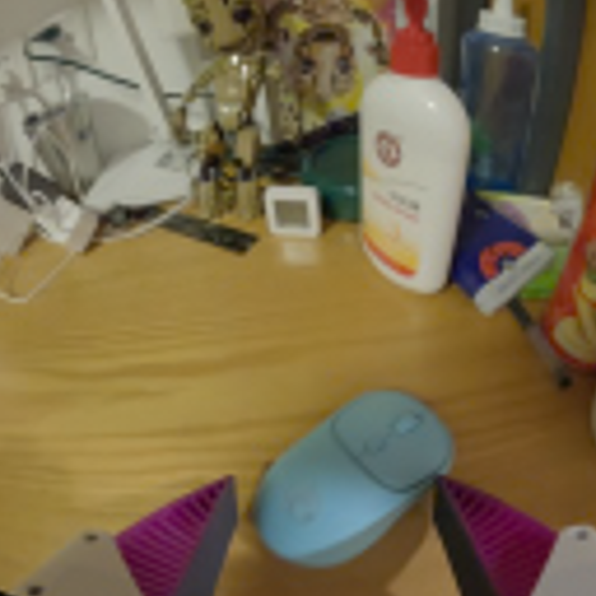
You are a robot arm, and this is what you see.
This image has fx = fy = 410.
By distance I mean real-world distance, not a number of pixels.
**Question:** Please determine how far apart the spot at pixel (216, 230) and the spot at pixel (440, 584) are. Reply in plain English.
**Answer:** ~32.4 cm

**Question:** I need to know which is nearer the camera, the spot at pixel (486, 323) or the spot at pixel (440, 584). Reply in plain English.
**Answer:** That's the spot at pixel (440, 584).

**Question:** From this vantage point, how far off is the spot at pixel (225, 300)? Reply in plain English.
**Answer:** 30.4 cm, roughly.

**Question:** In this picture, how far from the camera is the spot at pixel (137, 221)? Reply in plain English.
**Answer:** That's 39.4 cm.

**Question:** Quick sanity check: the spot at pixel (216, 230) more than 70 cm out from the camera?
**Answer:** no

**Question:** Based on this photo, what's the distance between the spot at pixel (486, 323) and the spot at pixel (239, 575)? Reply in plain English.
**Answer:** It comes to 22.2 cm.

